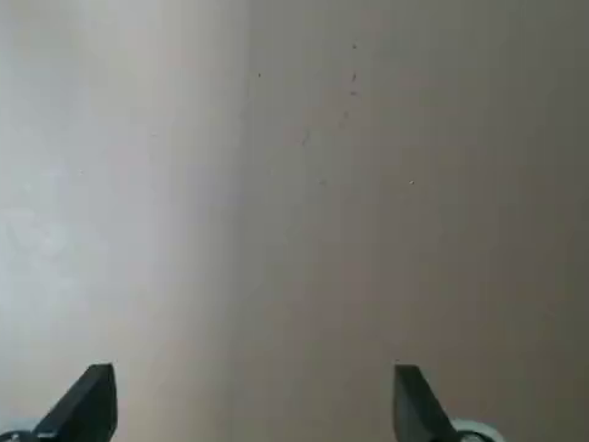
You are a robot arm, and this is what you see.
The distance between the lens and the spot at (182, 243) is 0.620 metres.
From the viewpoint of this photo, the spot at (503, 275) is 0.610 metres away.
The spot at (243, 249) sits 0.619 metres from the camera.
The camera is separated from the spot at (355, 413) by 0.648 metres.
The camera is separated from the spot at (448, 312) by 0.621 metres.
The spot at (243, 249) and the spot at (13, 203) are 0.316 metres apart.
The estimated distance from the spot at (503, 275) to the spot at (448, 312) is 0.084 metres.
